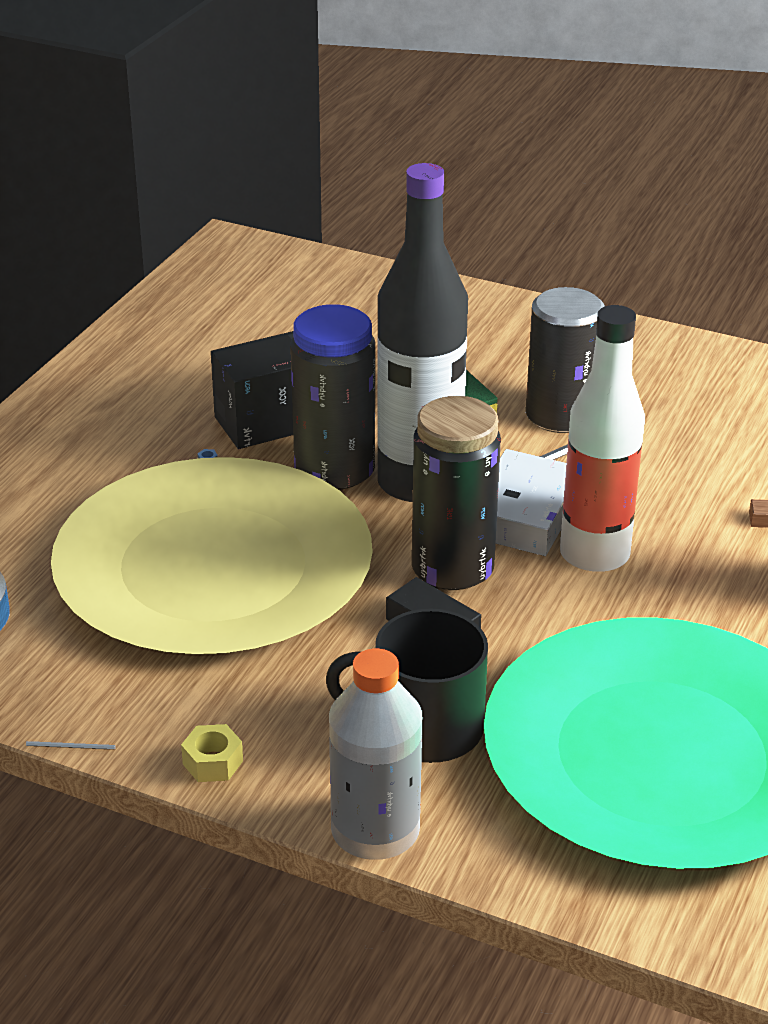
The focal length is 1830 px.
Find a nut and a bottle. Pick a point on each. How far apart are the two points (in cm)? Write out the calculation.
Nut: at (212, 743), depth ≈ 135.4 cm
Bottle: at (604, 451), depth ≈ 146.1 cm
Offset in the image plane ≈ 37.5 cm
Depth offset = 146.1 - 135.4 = 10.7 cm
Straight-line distance = √(offset in the image plane² + depth offset²) = √(37.5² + 10.7²) = 39.0 cm
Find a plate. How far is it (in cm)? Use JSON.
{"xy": [639, 740], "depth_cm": 136.5}
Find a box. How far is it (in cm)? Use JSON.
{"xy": [529, 501], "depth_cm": 156.4}
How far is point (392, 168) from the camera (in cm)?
399.5
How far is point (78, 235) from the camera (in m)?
2.32
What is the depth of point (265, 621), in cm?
146.4
